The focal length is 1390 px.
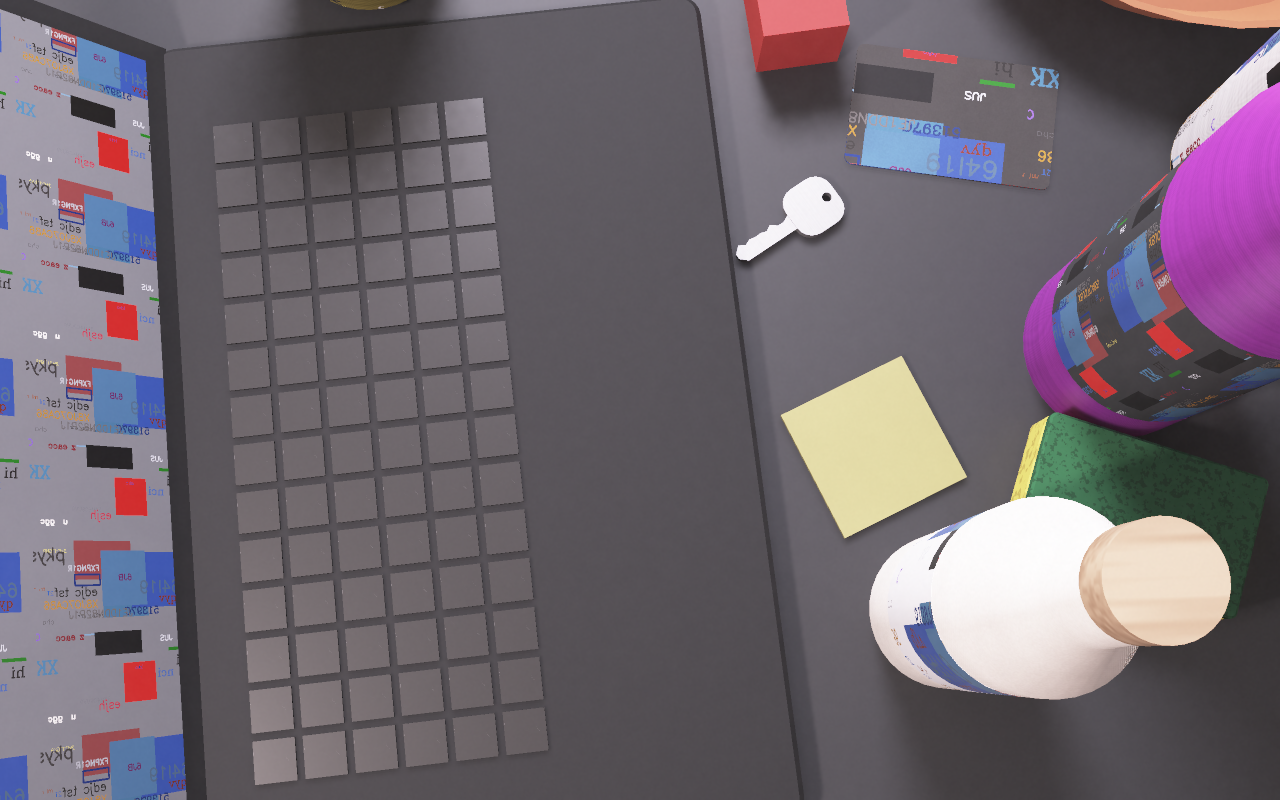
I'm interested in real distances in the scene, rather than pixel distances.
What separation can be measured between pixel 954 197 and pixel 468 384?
0.22m

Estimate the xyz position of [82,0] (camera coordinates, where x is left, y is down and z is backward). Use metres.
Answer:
(0.238, -0.170, -0.594)

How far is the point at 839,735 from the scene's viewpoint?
0.54 meters

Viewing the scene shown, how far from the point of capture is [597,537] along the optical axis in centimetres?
54.2

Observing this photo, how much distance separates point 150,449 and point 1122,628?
1.203 feet

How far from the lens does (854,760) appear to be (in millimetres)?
539

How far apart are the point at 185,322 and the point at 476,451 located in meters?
0.13

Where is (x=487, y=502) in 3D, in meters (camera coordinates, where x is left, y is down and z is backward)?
(0.060, 0.040, -0.544)

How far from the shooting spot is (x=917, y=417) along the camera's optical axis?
562mm

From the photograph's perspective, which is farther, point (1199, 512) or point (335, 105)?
point (335, 105)

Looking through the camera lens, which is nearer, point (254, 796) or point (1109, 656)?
point (1109, 656)

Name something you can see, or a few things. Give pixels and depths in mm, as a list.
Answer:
- laptop (378, 419): 549 mm
- tile (873, 446): 559 mm

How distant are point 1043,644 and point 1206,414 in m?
0.23

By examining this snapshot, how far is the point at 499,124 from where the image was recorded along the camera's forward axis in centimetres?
57.3

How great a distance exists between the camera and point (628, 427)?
1.805 feet

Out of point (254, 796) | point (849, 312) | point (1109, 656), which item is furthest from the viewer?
point (849, 312)

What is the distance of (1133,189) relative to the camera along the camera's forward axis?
582 millimetres

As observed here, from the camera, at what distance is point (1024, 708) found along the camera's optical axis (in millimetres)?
543
